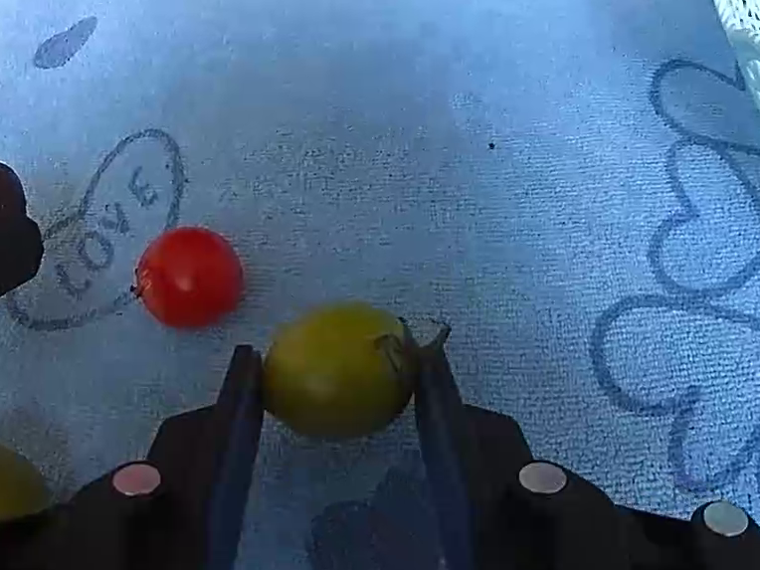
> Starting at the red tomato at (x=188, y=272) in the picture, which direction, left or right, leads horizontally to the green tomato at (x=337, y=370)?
Right
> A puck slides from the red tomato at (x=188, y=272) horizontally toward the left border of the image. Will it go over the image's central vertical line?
No
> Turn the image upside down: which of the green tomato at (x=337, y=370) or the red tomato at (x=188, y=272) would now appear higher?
The green tomato
